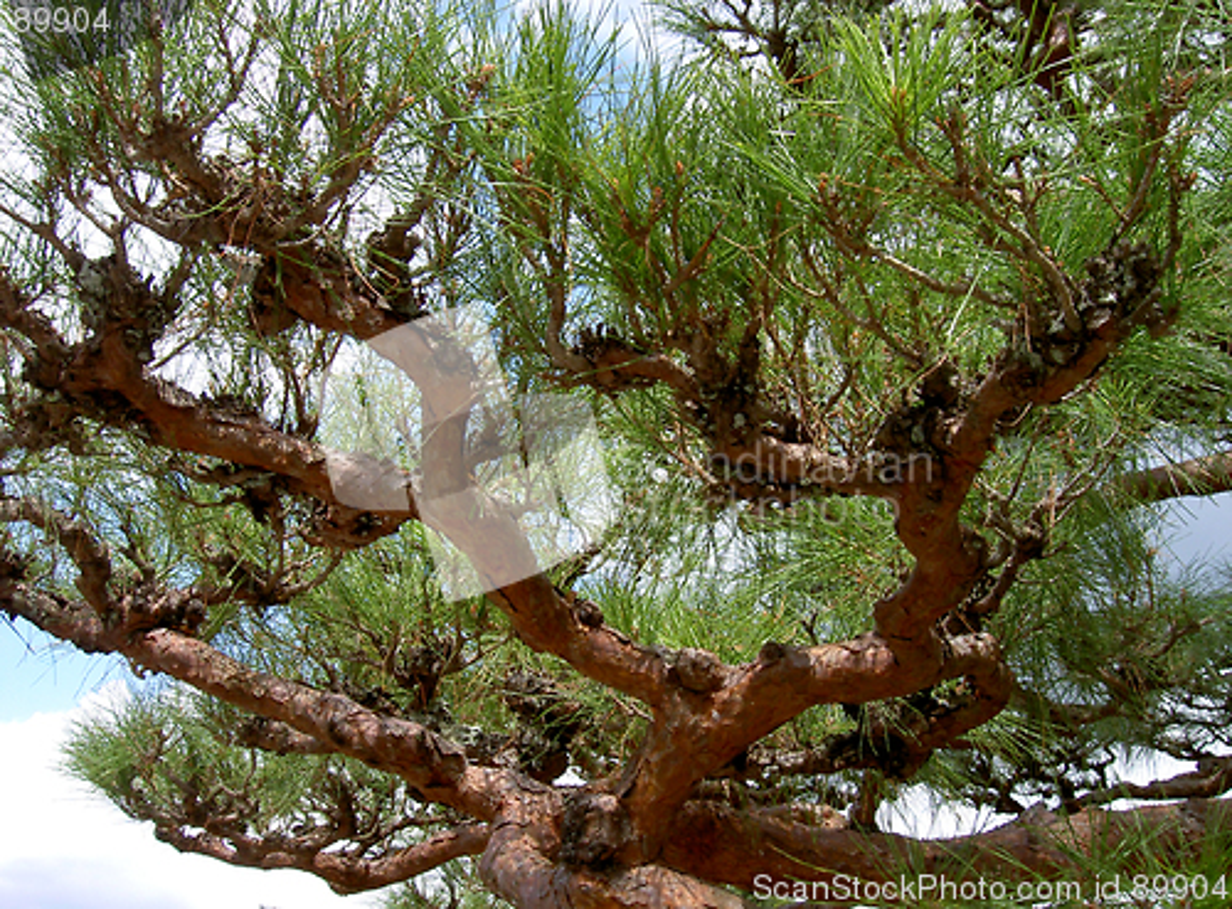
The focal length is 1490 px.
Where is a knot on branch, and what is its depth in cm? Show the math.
Position in the image: (158, 612)
Edge pixels: (117, 612), (203, 612)
Size in pixels = 203 - 117 = 86 px
Real size ≈ 10.9 cm
Depth = focal length × real size / size in pixels = 1490 × 10.9 / 86 = 188.8 cm
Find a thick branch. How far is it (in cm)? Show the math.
Position in the image: (333, 863)
Edge pixels: (156, 833), (481, 853)
Size in pixels = √((481 - 156)² + (853 - 833)²) = 326 px
Real size ≈ 49.4 cm
Depth = focal length × real size / size in pixels = 1490 × 49.4 / 326 = 225.8 cm
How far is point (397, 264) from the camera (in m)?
1.565
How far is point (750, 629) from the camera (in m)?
1.839
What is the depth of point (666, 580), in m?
1.937
